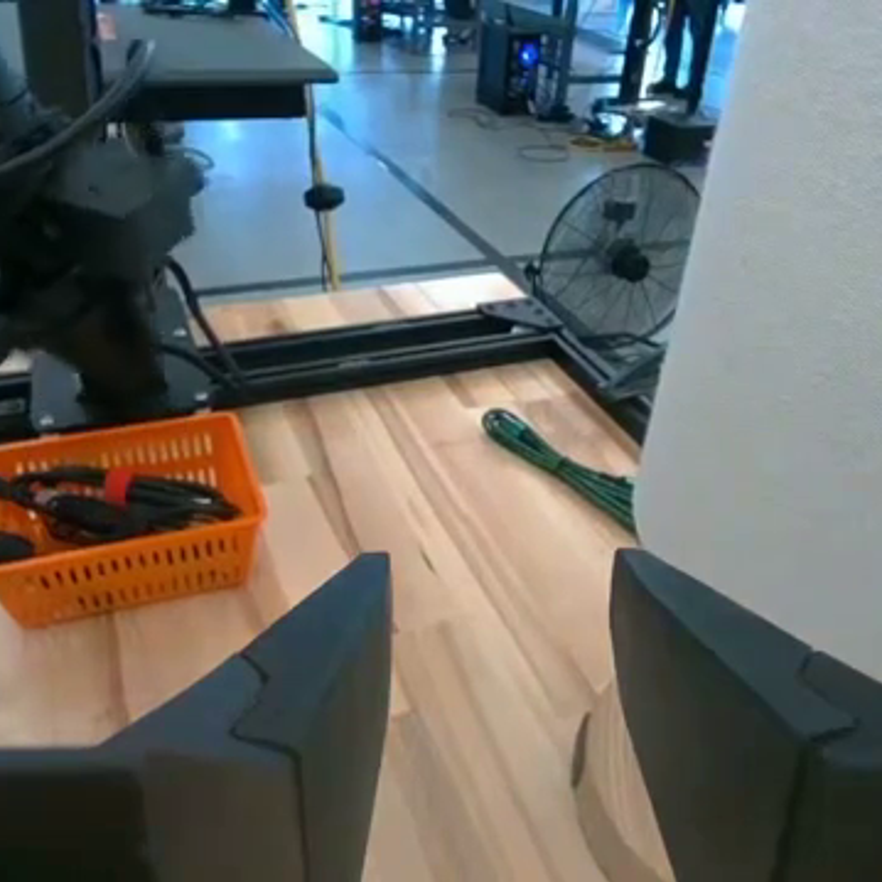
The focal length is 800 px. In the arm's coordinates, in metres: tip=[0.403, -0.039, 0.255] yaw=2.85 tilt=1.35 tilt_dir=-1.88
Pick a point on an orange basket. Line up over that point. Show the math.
Orange basket: at (82, 581)
Spot straight below the gripper: below the image
Gap right in the image: about -0.185 m
Gap up in the image: about 0.231 m
Image right, in the arm's axes = (cos(yaw), sin(yaw)) = (cos(2.85), sin(2.85)) = (-0.958, 0.287)
Image up, in the arm's axes = (-sin(yaw), cos(yaw)) = (-0.287, -0.958)
Move = gap right * image right + gap up * image up = -0.185 * (-0.958, 0.287) + 0.231 * (-0.287, -0.958) = (0.111, -0.274) m
Goal = tip + move = (0.403, -0.039) + (0.111, -0.274) = (0.514, -0.313) m
Distance to move = sqrt(0.111^2 + (-0.274)^2) = 0.296 m
Lined up before moving (within 0.02 m)? 0.296 >= 0.02, so no
